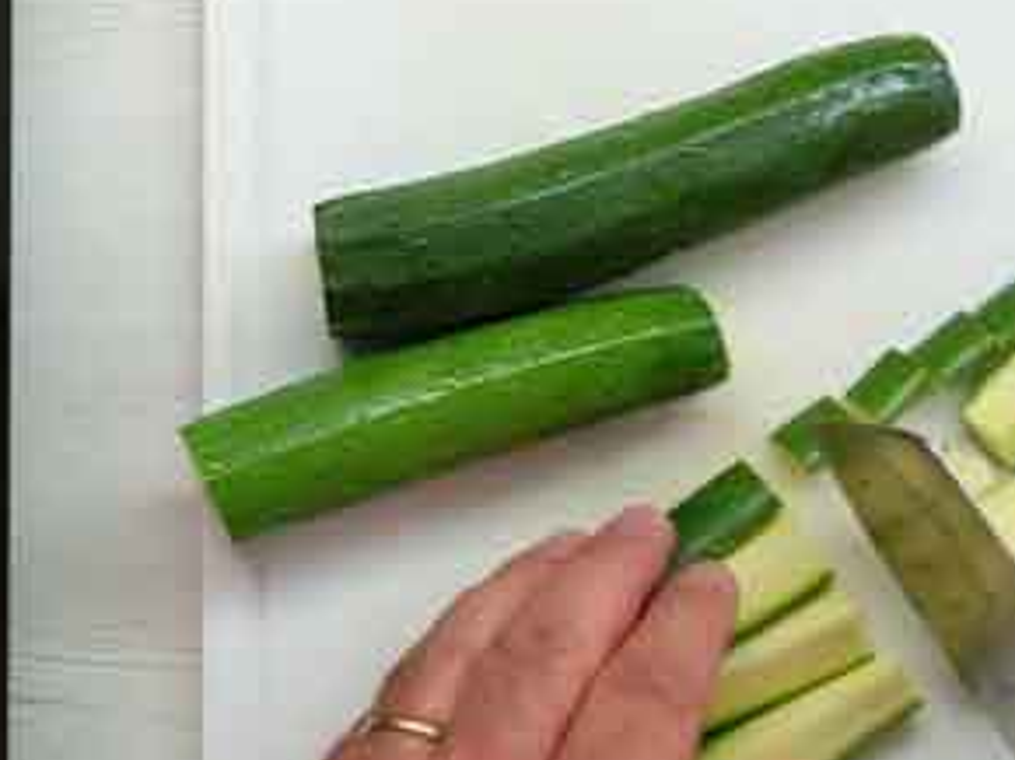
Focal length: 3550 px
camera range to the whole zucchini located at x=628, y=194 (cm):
79.1
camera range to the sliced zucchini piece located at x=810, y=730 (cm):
79.2
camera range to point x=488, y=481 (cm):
81.0
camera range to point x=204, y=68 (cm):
81.8
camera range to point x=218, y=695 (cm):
80.8
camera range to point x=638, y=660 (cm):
76.6
